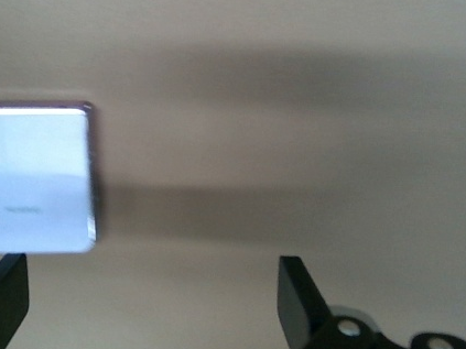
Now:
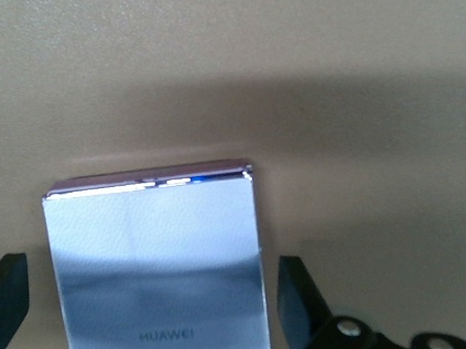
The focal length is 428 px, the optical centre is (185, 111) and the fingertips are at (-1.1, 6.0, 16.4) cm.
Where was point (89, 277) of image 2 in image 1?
out of view
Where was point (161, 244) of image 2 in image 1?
[23, 151]
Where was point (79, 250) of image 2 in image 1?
out of view
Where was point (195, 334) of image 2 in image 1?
[42, 211]
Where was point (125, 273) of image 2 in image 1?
out of view
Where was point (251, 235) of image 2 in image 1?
[83, 151]
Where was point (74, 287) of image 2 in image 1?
out of view
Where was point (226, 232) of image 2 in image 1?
[66, 148]
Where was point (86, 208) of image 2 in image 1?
out of view
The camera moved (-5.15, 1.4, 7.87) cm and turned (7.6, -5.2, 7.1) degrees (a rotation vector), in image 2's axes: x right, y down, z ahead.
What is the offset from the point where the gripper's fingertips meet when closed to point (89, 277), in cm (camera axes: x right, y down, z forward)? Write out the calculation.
Same point in image 1: out of view, so can't triangulate
Depth by eye ≈ 14.9 cm
Right of the camera = (x - centre x) · depth / focal length = (89 - 185) · 14.9 / 428 = -3.3 cm
Down from the camera = (y - centre y) · depth / focal length = (277 - 111) · 14.9 / 428 = 5.8 cm
Offset = (right, down, depth) - fingertips = (-3.3, 5.8, 14.9) - (-1.1, 6.0, 16.4) = (-2.2, -0.2, -1.5) cm
Between the fingers? maybe
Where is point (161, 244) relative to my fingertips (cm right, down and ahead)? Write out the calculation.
Same point in image 1: (23, 151)
Lens distortion: small
With the camera's turn undone = (23, 151) rotated by (-7.6, 5.2, -7.1) degrees = (72, 225)
Shift in x = 72 - 161 = -89 px
Pixels from centre = 72 - 185 = -113 px
Depth = (focal length · move right - pixels from centre · move ahead) / shift = (428 · (-5.15) - (-113) · 7.87) / (-89) = (-2204.2 - (-889.31)) / (-89) = -1314.89 / (-89) = 14.8 cm
Right of the camera = (x - centre x) · depth / focal length = (161 - 185) · 14.8 / 428 = -0.8 cm
Down from the camera = (y - centre y) · depth / focal length = (244 - 111) · 14.8 / 428 = 4.6 cm
Offset = (right, down, depth) - fingertips = (-0.8, 4.6, 14.8) - (-1.1, 6.0, 16.4) = (0.3, -1.4, -1.6) cm
Between the fingers? maybe
